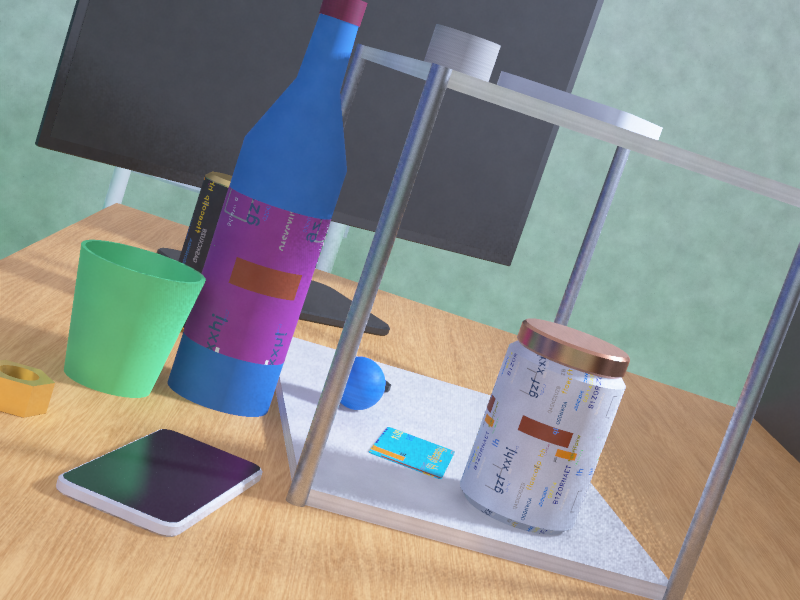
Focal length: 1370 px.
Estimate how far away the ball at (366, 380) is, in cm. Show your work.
True span ≈ 3.7 cm
Edge pixels: (357, 409), (373, 362)
Apparent span = √((373 − 357)² + (409 − 362)²) = 50 px
Distance from the camera = focal length × true span / apparent span = 1370 × 3.7 / 50 = 101.4 cm
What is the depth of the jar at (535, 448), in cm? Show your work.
True span ≈ 13.6 cm
Edge pixels: (508, 524), (580, 331)
Apparent span = √((580 − 508)² + (524 − 331)²) = 206 px
Distance from the camera = focal length × true span / apparent span = 1370 × 13.6 / 206 = 90.4 cm
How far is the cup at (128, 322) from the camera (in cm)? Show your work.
True span ≈ 7.2 cm
Edge pixels: (72, 306), (177, 336)
Apparent span = √((177 − 72)² + (336 − 306)²) = 109 px
Distance from the camera = focal length × true span / apparent span = 1370 × 7.2 / 109 = 90.5 cm
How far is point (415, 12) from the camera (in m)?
1.418
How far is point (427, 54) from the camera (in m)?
1.049
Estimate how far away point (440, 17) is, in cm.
143.5
